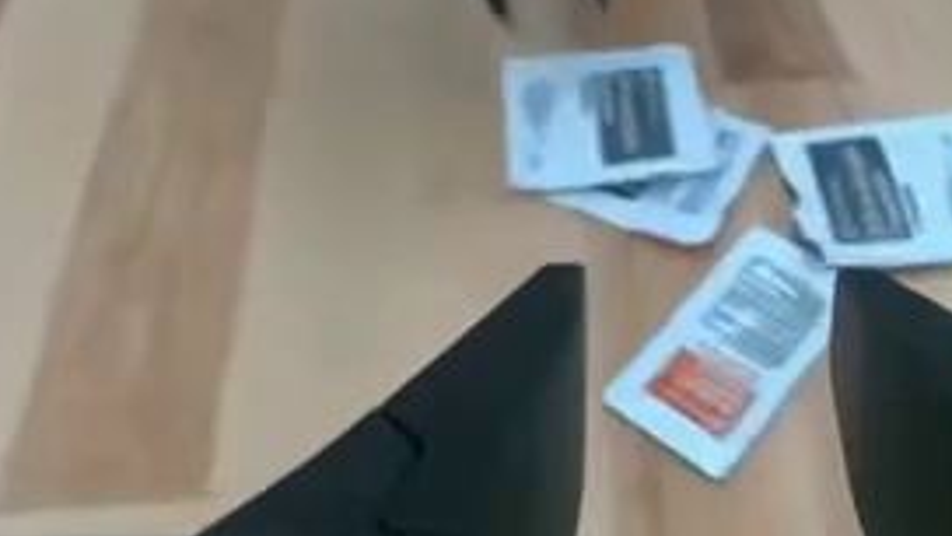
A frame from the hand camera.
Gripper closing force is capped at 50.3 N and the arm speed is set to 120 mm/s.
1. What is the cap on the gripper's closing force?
50.3 N
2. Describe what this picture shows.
A black two-fingered gripper is above a wood-patterned surface where several small, flat white packets with printed labels are lying.
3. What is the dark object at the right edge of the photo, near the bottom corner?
It is one of the gripper's black fingers.
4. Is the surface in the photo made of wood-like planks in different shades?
Yes, it has lighter and darker wood-like planks.
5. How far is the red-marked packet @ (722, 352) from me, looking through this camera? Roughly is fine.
Around 27 cm.
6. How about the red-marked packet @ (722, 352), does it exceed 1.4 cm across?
Yes.
